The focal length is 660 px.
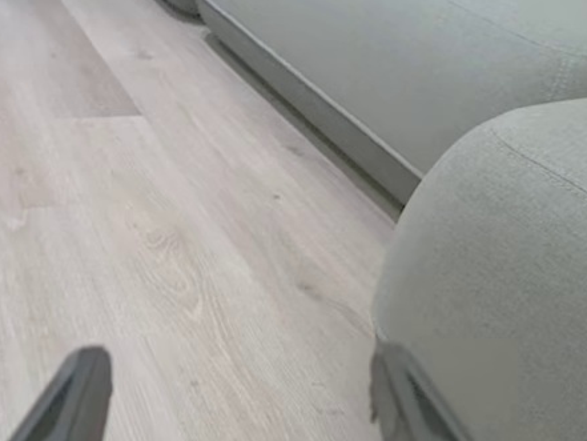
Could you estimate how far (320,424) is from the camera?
0.678 meters

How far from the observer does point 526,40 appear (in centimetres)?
85.3

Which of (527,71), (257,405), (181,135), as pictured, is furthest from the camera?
(181,135)

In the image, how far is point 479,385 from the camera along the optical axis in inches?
20.37

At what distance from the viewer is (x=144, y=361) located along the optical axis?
71.0cm

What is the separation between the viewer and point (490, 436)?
0.511 m

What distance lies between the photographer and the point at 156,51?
1.585 m

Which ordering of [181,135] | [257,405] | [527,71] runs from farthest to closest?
[181,135] > [527,71] > [257,405]

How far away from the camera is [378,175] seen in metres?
1.065

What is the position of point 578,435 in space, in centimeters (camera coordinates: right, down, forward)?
(19.3, 14.6, 44.1)

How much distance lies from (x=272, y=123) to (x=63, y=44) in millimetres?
562

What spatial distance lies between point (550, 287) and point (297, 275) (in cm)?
47.2

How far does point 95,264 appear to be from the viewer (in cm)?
84.6

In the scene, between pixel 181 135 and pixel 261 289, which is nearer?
pixel 261 289

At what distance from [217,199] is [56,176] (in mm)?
256

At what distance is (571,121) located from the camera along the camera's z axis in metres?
0.549

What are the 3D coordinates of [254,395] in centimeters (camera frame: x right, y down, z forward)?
(-4.3, 18.9, 69.6)

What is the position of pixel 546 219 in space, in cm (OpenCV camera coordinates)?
(17.8, 0.0, 47.5)

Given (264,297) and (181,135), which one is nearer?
(264,297)

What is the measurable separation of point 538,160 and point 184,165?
0.714 meters

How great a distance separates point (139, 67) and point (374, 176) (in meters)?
0.679

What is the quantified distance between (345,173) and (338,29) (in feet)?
0.799
